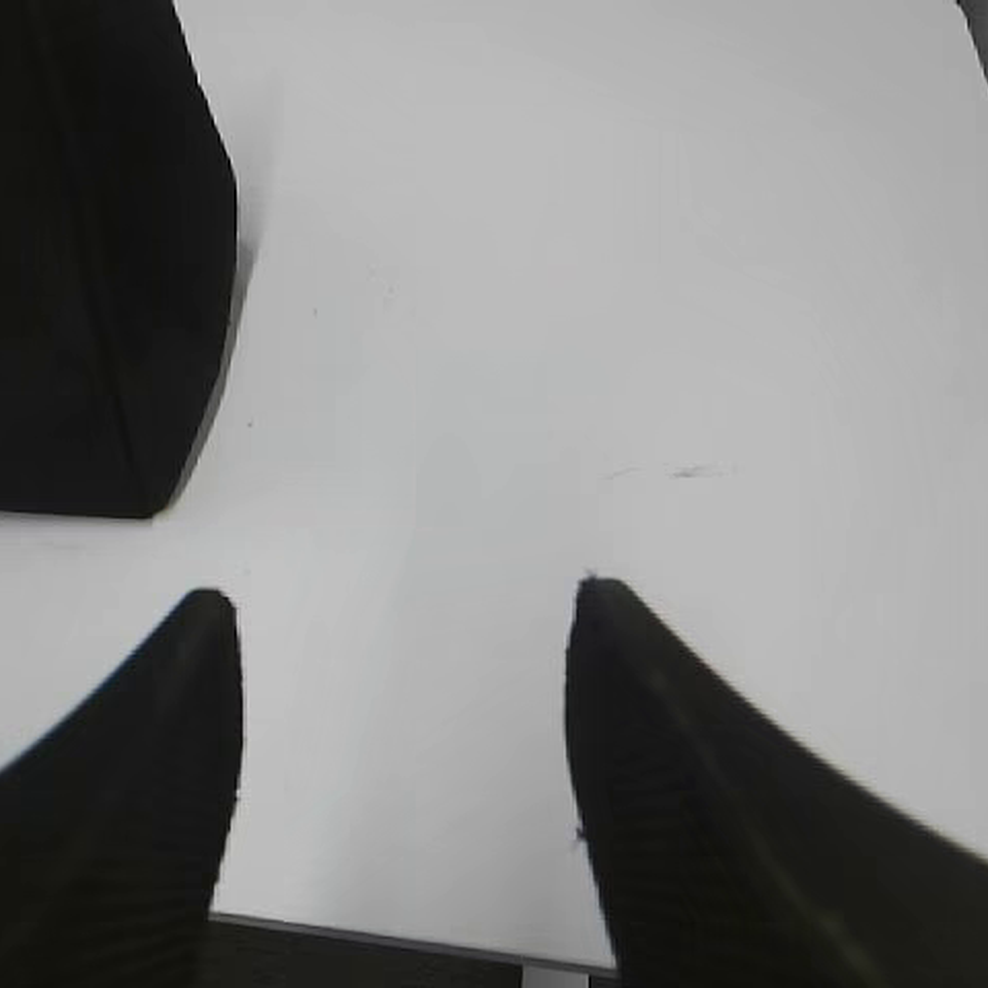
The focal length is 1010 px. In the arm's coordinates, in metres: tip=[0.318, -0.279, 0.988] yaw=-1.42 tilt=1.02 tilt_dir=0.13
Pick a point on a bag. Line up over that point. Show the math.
Bag: pixel (7, 250)
Where the gripper would land: (373, 959)
Gap right in the image ≈ -0.109 m
Gap up in the image ≈ 0.171 m
Image right, in the arm's axes = (cos(yaw), sin(yaw)) = (cos(-1.42), sin(-1.42)) = (0.150, -0.989)
Image up, in the arm's axes = (-sin(yaw), cos(yaw)) = (0.989, 0.150)
Move = gap right * image right + gap up * image up = -0.109 * (0.150, -0.989) + 0.171 * (0.989, 0.150) = (0.153, 0.133) m
Goal = tip + move = (0.318, -0.279) + (0.153, 0.133) = (0.471, -0.146) m
Length of the move = sqrt(0.153^2 + 0.133^2) = 0.203 m
Lined up to begin with (within 0.02 m)? 0.203 >= 0.02, so no
